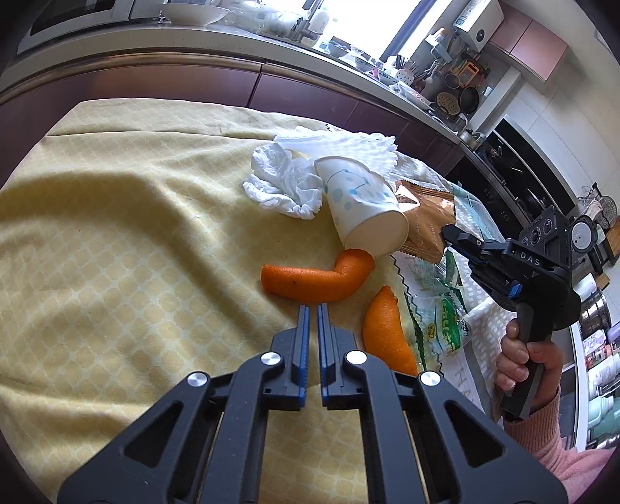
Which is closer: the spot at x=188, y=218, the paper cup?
spot at x=188, y=218

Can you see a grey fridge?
No

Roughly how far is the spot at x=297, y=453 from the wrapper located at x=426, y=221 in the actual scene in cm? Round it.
21

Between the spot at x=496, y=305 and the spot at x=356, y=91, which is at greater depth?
spot at x=356, y=91

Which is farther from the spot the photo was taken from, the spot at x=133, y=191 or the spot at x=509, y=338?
spot at x=509, y=338

